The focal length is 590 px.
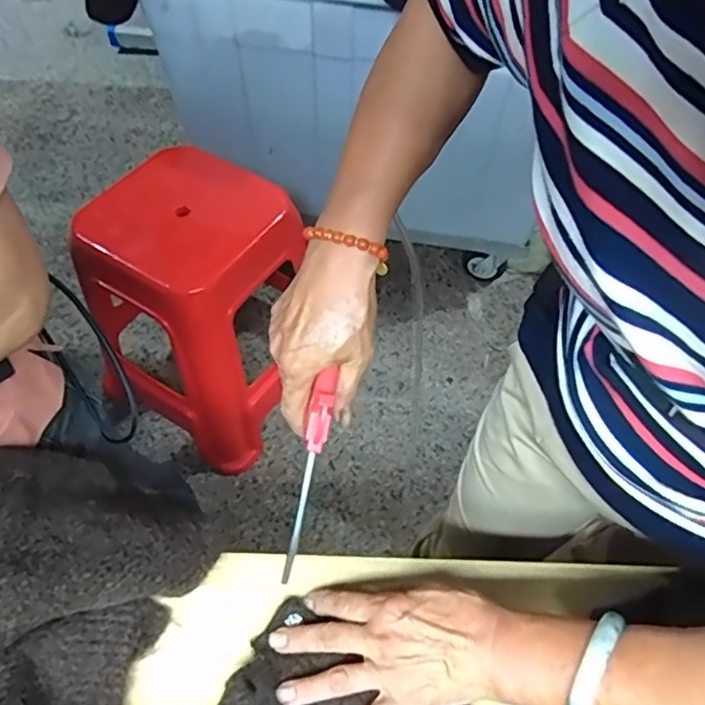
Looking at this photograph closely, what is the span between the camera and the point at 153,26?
1080 millimetres

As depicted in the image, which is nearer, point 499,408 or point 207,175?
point 499,408

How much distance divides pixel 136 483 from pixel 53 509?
1.178 feet

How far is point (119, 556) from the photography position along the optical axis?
421 millimetres

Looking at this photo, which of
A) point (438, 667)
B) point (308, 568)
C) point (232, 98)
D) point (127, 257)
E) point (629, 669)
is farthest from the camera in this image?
point (232, 98)

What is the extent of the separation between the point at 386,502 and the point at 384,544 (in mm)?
90

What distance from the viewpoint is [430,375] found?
1435 millimetres

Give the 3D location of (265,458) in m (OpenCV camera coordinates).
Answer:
(-0.191, 0.234, 1.302)

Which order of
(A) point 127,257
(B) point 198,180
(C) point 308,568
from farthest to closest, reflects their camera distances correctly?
(B) point 198,180 → (A) point 127,257 → (C) point 308,568

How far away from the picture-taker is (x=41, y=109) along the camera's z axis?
2.008 m

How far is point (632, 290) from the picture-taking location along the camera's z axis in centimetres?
26.8

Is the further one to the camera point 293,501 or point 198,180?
point 293,501

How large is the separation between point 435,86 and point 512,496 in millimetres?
395

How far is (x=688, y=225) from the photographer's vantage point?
23.9 cm

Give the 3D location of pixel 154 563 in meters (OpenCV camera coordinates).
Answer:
(-0.144, 0.153, 0.430)

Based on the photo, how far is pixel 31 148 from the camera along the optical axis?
187.0 centimetres

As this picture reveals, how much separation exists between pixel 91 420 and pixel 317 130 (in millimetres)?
839

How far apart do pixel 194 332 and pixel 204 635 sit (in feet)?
1.966

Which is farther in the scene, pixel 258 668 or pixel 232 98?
pixel 232 98

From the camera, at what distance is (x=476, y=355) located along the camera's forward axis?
1483 millimetres

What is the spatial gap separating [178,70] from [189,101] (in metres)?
0.066

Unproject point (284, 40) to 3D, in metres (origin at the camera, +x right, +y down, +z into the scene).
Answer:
(-0.123, -0.565, 1.074)

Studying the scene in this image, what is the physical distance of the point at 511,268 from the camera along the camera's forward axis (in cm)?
160.6
